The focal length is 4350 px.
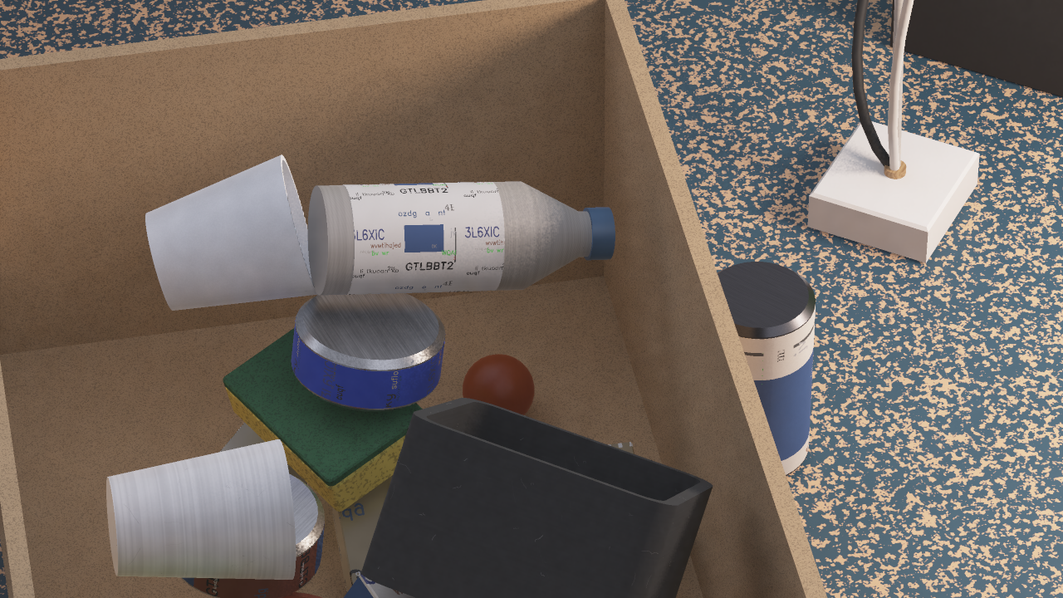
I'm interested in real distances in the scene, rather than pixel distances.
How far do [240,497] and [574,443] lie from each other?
0.182 meters

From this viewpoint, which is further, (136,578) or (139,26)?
(139,26)

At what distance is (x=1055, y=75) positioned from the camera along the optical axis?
2.817m

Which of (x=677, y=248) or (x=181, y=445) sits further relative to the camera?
(x=181, y=445)

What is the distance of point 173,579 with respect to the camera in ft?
8.190

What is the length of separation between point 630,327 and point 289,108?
0.246 metres

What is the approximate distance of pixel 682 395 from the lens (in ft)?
8.085

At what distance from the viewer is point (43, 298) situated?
8.595ft

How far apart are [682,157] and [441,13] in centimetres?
29.7

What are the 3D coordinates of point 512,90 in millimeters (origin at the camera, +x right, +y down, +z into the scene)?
(-11, -124, 2583)

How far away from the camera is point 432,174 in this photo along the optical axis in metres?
2.614

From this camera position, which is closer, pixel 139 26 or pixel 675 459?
pixel 675 459

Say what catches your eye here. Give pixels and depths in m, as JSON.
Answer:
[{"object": "bin", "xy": [529, 512], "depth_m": 2.182}, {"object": "sponge", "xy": [316, 427], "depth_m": 2.455}]

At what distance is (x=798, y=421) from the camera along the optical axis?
2.534m

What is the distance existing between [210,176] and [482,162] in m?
0.164

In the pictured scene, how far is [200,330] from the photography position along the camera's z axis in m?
2.658

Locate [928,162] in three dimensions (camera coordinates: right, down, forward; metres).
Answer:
(0.249, -0.086, 2.733)

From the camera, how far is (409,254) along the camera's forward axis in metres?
2.420
